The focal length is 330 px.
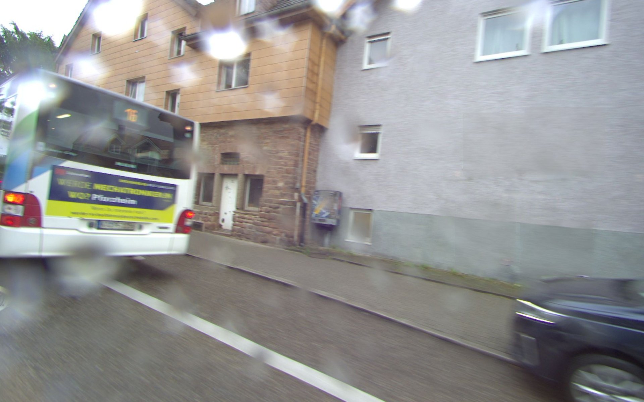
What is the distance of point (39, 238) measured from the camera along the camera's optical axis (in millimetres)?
4129

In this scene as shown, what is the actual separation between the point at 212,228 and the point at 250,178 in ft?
7.29

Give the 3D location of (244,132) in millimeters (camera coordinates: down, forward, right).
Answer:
(-2542, 11231, -2671)

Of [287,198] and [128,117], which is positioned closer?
[128,117]

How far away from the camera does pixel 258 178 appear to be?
1098cm

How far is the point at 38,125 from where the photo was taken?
4.03 metres

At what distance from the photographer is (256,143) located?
1089 cm

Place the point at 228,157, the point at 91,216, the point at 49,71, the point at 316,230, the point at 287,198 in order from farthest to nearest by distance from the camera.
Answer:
the point at 228,157 → the point at 316,230 → the point at 287,198 → the point at 91,216 → the point at 49,71

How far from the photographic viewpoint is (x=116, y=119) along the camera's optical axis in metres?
4.79

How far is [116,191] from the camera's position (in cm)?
482

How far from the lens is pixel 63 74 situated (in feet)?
13.8

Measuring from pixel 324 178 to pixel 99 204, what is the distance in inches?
283

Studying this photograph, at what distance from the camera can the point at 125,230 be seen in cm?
498

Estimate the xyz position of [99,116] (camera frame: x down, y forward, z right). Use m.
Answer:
(-1.26, 4.62, -3.13)

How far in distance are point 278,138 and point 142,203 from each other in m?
5.85

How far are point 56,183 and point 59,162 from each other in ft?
0.86

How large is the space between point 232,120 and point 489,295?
913 centimetres

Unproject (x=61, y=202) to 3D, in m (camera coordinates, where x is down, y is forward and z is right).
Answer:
(-0.09, 4.32, -3.43)

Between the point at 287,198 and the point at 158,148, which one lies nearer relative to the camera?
the point at 158,148

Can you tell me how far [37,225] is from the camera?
416 cm

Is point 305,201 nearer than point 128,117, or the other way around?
point 128,117

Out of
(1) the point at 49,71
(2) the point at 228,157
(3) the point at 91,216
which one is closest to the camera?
(1) the point at 49,71

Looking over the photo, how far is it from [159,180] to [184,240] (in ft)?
3.48
